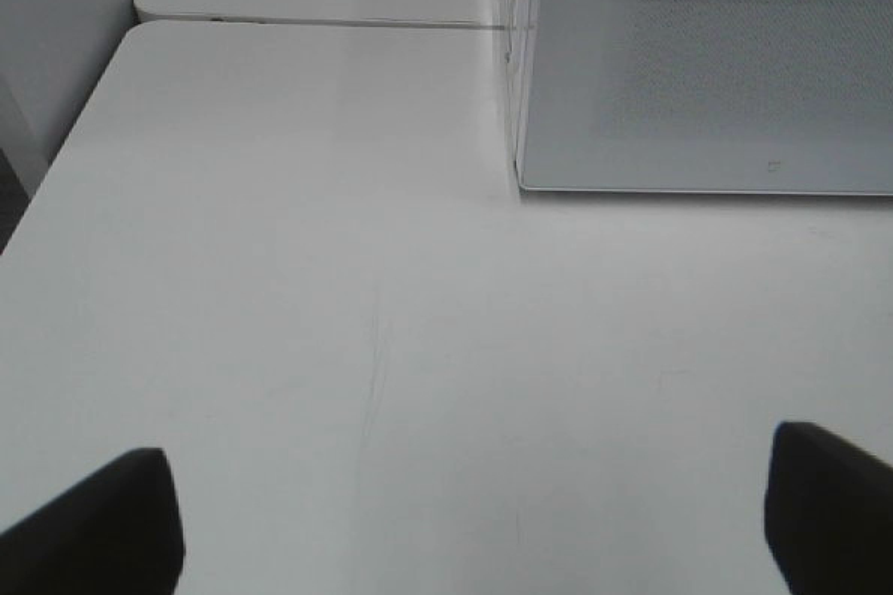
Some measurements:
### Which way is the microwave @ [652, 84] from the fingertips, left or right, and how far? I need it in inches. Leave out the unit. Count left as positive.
-4.6

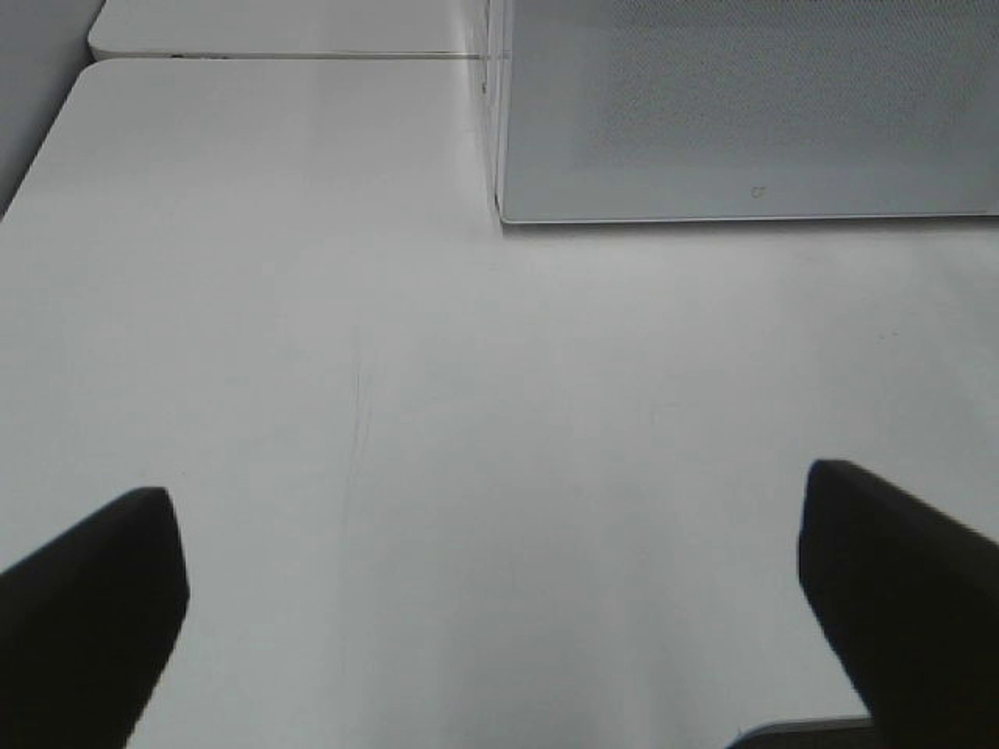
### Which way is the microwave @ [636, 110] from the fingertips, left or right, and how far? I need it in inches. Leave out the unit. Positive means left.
-3.5

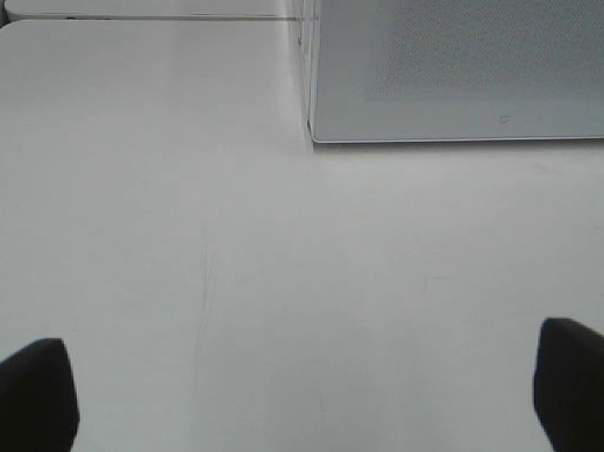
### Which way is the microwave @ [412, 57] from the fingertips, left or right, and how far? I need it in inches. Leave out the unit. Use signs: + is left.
-3.5

